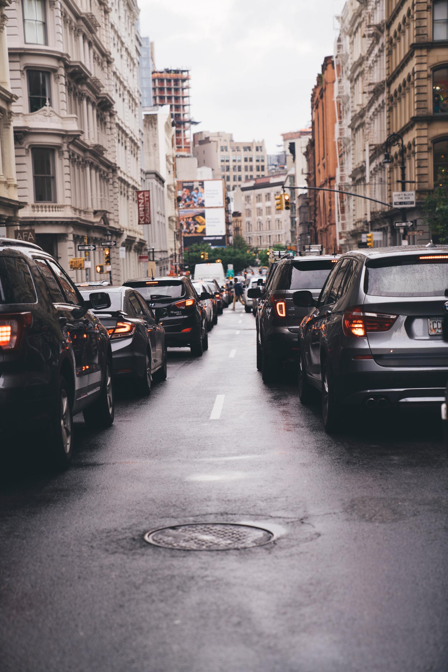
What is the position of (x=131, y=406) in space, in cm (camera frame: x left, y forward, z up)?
(126, 1253, -96)

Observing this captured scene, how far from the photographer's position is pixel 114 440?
966 cm

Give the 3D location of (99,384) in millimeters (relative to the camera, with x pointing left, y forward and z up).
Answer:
(1346, 9945, -525)

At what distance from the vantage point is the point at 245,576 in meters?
4.82

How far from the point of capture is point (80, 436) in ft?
33.0

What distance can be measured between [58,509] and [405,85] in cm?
4784

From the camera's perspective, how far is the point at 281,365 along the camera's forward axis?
14.5 metres

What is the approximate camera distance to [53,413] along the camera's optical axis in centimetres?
746

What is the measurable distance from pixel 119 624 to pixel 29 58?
4595cm

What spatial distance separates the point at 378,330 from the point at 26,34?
42.4m

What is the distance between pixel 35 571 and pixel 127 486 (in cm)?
223

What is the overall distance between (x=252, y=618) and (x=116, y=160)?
220 feet

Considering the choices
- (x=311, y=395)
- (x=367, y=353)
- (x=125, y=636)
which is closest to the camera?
(x=125, y=636)

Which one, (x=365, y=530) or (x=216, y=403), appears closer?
(x=365, y=530)

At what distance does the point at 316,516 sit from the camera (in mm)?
6078

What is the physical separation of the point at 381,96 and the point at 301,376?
50822 mm

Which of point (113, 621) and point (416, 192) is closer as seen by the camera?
point (113, 621)

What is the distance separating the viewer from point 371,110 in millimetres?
64625

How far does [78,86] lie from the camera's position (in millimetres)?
53031

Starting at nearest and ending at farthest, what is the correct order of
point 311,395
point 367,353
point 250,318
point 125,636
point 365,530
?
point 125,636 → point 365,530 → point 367,353 → point 311,395 → point 250,318

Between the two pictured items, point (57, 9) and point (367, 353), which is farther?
point (57, 9)

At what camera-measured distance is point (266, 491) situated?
22.6 feet

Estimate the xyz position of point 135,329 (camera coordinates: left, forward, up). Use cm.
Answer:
(127, 1321, 9)
